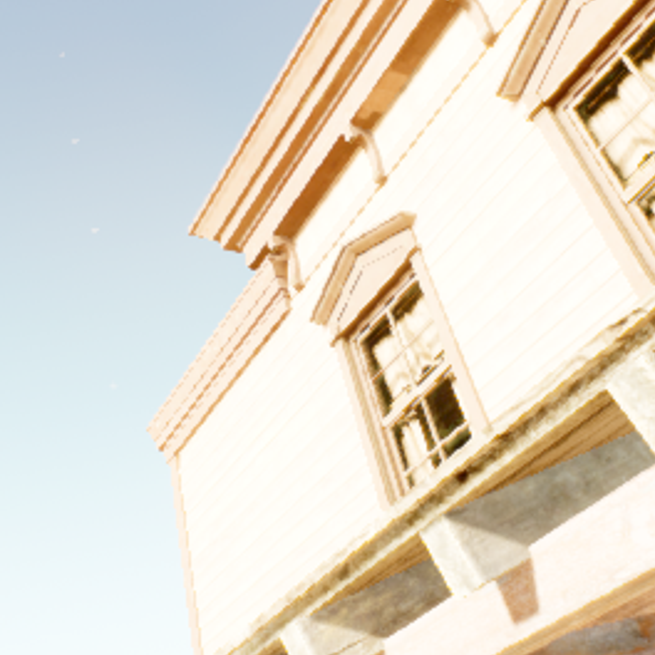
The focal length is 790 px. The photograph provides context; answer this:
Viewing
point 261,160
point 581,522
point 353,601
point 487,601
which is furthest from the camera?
point 261,160

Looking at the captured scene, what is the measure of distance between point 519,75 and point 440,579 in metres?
3.29

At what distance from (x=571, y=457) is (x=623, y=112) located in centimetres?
298

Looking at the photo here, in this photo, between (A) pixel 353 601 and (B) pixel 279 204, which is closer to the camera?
(A) pixel 353 601

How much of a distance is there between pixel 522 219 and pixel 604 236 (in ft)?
2.18

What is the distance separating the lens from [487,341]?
5032mm

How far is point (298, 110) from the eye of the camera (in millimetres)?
6626

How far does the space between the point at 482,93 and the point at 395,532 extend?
390cm

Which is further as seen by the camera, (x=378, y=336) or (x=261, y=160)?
(x=261, y=160)

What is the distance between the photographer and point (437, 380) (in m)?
5.57

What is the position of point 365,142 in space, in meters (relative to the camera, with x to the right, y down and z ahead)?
(0.31, -1.51, 6.27)

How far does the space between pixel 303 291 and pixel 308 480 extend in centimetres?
160

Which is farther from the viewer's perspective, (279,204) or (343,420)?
(279,204)

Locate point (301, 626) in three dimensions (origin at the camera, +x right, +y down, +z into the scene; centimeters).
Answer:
(-7, 84, 240)

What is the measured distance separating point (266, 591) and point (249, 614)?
0.38 meters

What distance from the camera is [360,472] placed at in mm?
6084

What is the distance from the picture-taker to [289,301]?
7232mm

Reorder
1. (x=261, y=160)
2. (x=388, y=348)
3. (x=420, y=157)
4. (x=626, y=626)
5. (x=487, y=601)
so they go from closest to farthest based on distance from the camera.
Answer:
(x=487, y=601) → (x=626, y=626) → (x=420, y=157) → (x=388, y=348) → (x=261, y=160)

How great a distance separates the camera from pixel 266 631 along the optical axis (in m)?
2.59

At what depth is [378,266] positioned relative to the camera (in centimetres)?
609

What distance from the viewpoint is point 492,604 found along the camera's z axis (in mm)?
2127

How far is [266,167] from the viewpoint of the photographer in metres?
7.07

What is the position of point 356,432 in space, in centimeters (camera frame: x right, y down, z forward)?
(22, 77, 618)
